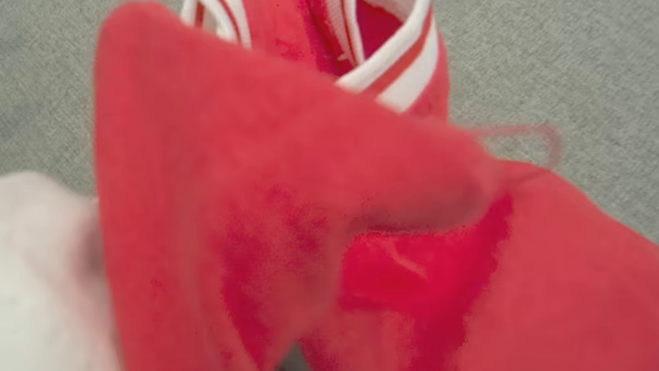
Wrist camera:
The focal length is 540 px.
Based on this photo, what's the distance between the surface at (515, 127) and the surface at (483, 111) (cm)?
1.1 cm
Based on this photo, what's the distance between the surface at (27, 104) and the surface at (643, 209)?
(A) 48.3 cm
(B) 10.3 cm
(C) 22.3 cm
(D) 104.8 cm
(C) 22.3 cm
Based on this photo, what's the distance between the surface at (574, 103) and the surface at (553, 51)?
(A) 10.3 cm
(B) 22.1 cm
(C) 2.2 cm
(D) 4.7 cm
(C) 2.2 cm
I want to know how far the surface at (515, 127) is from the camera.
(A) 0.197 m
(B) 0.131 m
(A) 0.197 m
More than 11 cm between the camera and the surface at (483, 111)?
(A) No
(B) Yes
(B) Yes
